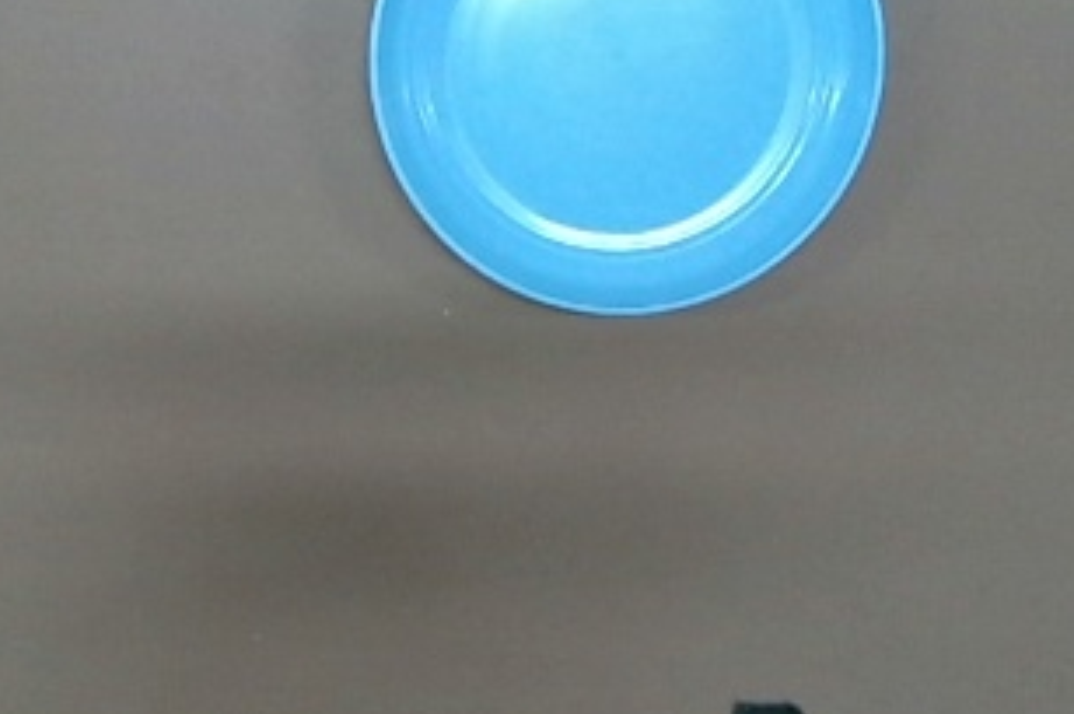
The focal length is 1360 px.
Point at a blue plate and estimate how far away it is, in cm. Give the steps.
Location: (631, 15)
Opposite edges: (372, 57), (883, 57)
Span in pixels = 883 - 372 = 511 px
Real span ≈ 19.6 cm
Distance = focal length * real span / span in pixels = 1360 * 19.6 / 511 = 52.2 cm
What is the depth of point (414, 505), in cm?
56.9
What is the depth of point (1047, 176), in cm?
54.7
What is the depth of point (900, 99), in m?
0.544
